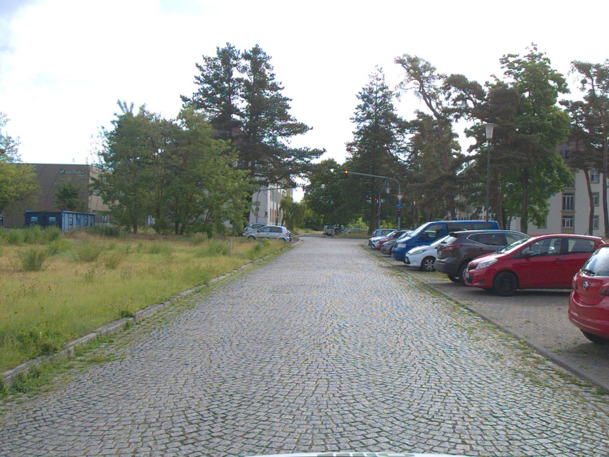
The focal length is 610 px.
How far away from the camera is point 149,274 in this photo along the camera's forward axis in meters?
18.2

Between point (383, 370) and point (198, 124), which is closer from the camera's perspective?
point (383, 370)

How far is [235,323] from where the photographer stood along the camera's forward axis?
1030 centimetres

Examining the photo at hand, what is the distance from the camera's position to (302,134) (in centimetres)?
7247

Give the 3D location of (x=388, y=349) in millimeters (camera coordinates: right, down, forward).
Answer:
(1095, 1489, 7947)

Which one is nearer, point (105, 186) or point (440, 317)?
point (440, 317)

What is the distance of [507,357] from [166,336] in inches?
189

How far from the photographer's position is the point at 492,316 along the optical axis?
38.0ft

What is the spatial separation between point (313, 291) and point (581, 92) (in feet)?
231

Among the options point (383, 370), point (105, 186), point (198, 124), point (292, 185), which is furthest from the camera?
point (292, 185)

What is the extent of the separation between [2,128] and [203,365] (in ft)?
255

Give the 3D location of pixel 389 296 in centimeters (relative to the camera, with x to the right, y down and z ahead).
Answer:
(203, 154, 1451)

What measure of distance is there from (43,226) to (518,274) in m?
35.1

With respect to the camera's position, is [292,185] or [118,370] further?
[292,185]

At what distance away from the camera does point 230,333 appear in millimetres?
9166

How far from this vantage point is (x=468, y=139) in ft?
158

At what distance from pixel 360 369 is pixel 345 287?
963 cm

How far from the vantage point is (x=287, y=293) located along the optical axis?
1506cm

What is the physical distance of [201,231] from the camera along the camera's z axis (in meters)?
48.0

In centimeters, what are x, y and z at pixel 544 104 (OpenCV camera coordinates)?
(2377, -1167, 5966)

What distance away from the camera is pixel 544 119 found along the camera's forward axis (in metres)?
59.9

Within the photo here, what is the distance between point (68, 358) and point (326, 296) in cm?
744

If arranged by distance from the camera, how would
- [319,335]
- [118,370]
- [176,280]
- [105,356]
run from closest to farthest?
[118,370] → [105,356] → [319,335] → [176,280]
